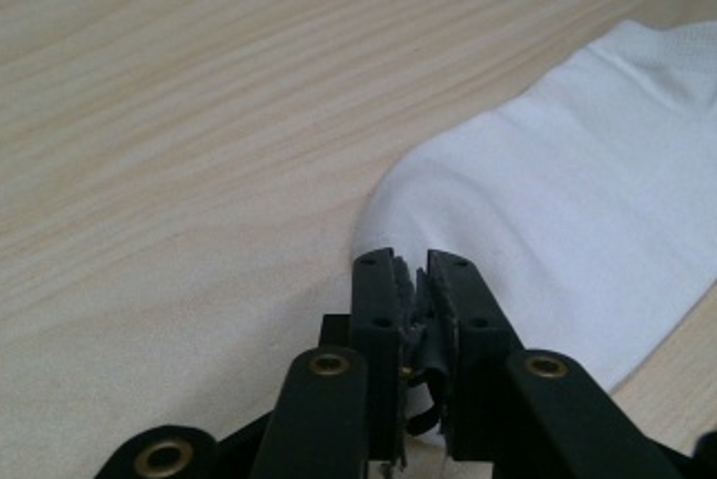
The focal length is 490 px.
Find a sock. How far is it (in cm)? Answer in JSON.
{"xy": [604, 190], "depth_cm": 14.1}
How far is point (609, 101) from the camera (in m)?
0.163
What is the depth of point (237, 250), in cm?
12.3
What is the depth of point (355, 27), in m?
0.169
